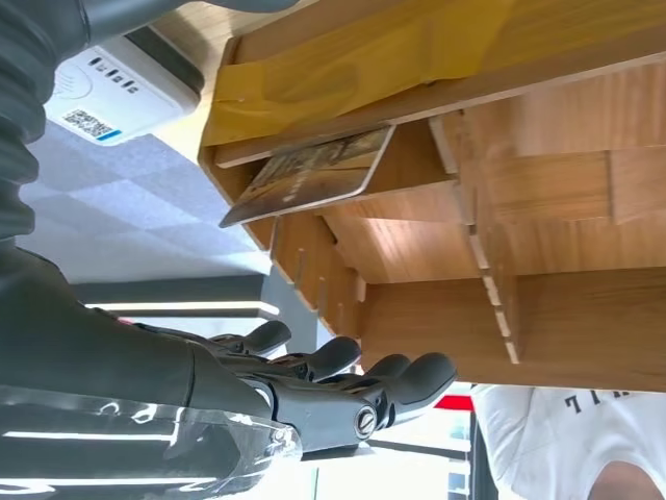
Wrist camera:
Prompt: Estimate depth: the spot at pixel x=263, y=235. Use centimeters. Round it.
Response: 22

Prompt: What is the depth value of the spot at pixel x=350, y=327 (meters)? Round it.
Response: 0.28

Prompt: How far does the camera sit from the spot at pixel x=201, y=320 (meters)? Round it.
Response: 2.45

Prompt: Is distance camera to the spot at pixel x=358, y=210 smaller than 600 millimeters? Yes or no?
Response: Yes

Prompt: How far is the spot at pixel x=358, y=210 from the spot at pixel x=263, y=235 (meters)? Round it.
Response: 0.05

